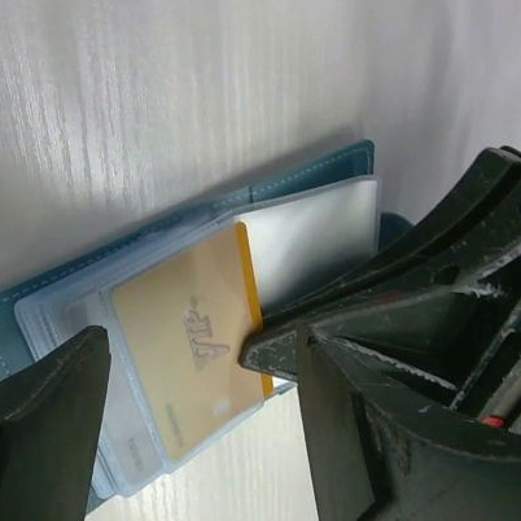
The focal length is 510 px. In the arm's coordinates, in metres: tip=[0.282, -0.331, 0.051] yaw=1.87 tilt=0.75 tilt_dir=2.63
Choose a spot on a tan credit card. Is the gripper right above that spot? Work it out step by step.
Tan credit card: pixel (188, 314)
Where the gripper would land: (161, 308)
Error right in the image ≈ 0.010 m
Error up in the image ≈ -0.005 m
Image right, in the arm's axes = (cos(yaw), sin(yaw)) = (cos(1.87), sin(1.87)) = (-0.295, 0.956)
Image up, in the arm's axes = (-sin(yaw), cos(yaw)) = (-0.956, -0.295)
Move = error right × image right + error up × image up = 0.010 × (-0.295, 0.956) + (-0.005) × (-0.956, -0.295) = (0.002, 0.011) m
New position = tip + move = (0.282, -0.331) + (0.002, 0.011) = (0.284, -0.320) m
Distance to move = √(0.002² + 0.011²) = 0.011 m
Lined up (within 0.02 m)? 0.011 < 0.02, so yes
